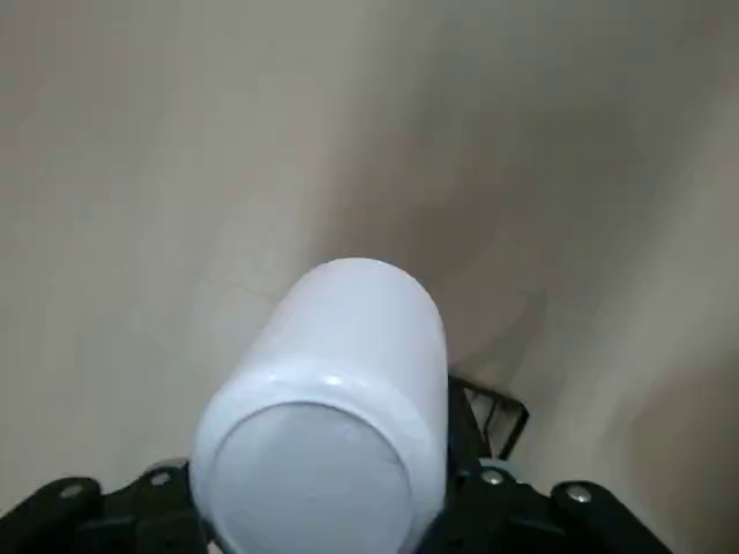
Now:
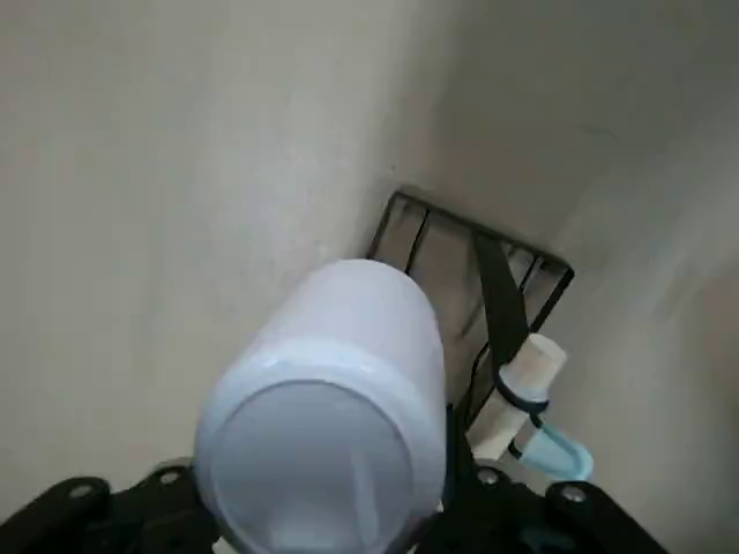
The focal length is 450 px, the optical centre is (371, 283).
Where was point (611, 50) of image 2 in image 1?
[538, 238]
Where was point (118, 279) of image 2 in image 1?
[101, 434]
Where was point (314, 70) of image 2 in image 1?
[300, 251]
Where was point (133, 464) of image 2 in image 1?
out of view
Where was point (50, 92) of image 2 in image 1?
[58, 266]
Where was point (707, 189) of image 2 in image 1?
[625, 341]
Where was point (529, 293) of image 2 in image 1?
[492, 433]
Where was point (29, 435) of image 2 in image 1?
out of view
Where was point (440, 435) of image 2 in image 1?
on the gripper
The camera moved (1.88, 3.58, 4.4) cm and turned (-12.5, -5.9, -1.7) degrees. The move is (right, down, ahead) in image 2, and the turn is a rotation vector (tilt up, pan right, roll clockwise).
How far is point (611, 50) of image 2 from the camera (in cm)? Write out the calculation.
Match in image 1: (538, 238)
Lens distortion: small
With the camera's turn undone = (538, 238) rotated by (12.5, 5.9, 1.7) degrees = (606, 137)
Shift in y = 137 - 50 = 87 px
Pixels from centre = 137 - 283 = -146 px
Depth = (focal length × move down - pixels from centre × move ahead) / shift = (450 × 3.58 - (-146) × 4.4) / 87 = (1611 - (-642.4)) / 87 = 2253.4 / 87 = 25.9 cm
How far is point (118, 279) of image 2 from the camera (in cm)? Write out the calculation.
Match in image 1: (101, 434)
Lens distortion: small
With the camera's turn undone = (101, 434) rotated by (12.5, 5.9, 1.7) degrees = (168, 319)
Shift in x = 168 - 118 = 50 px
Pixels from centre = 168 - 371 = -203 px
Depth = (focal length × move right - pixels from centre × move ahead) / shift = (450 × 1.88 - (-203) × 4.4) / 50 = (846 - (-893.2)) / 50 = 1739.2 / 50 = 34.8 cm
